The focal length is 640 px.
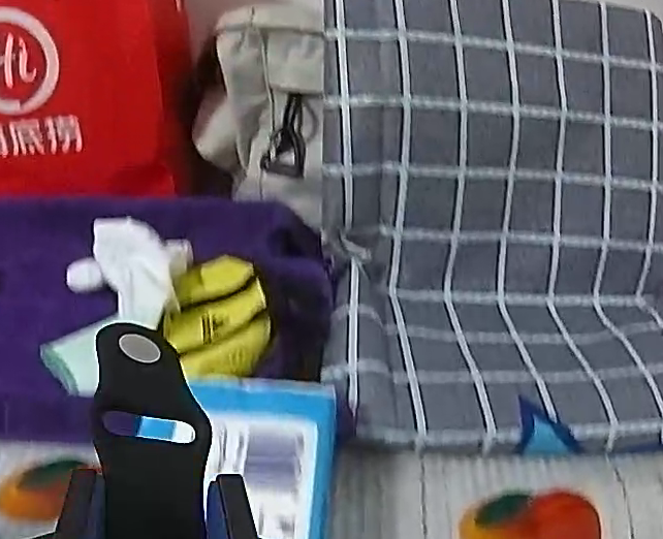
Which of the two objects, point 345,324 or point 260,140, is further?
point 260,140

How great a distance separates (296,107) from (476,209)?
0.480ft

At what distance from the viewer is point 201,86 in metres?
0.52

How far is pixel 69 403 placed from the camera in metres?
0.31

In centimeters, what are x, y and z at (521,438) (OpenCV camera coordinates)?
(10.8, 8.8, 33.2)

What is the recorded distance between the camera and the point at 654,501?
32.4 centimetres

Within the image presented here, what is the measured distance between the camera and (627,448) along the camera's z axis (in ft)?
1.12

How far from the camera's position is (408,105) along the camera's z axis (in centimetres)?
39.0

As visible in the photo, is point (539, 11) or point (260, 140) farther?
point (260, 140)

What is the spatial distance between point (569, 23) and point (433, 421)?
28.8 cm

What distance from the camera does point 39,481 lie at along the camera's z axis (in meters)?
0.30

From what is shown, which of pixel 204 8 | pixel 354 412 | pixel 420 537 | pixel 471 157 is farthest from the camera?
pixel 204 8

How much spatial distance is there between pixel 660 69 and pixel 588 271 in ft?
0.53

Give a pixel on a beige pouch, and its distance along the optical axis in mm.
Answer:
(263,91), 460 mm

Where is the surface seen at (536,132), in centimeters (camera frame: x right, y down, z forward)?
(14.4, -9.3, 41.5)

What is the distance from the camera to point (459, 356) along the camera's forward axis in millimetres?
379

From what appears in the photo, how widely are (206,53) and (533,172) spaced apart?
0.27 metres

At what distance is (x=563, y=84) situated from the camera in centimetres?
41.3

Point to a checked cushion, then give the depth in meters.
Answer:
[504,215], 0.428 meters
